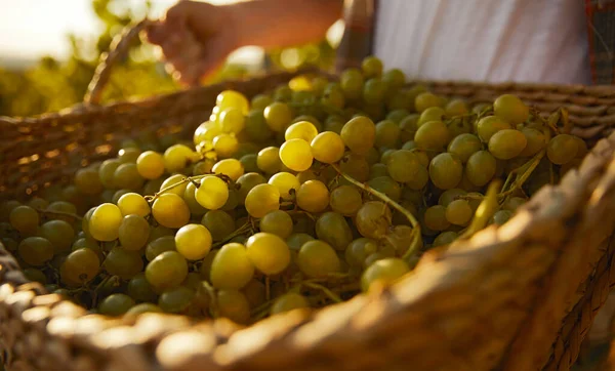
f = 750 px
Question: From the camera, how far is the point at [2, 148]? Use cm. Round it.
Answer: 48

Question: Distance of the grape stem seen at [395, 205] relative to the green grape seen at [232, 268]? Use cm. Round it.
Answer: 8

Question: Find the depth of the green grape seen at [232, 268]. Use cm. Round it.
Answer: 33

Question: I need the actual distance from the point at [277, 114] to the pale yellow grape seen at [106, 222], not the on-screen one. Use cm. Round it.
Answer: 13

Question: Depth of the grape stem seen at [395, 205] from the viewer? Use cm. Round it.
Answer: 34

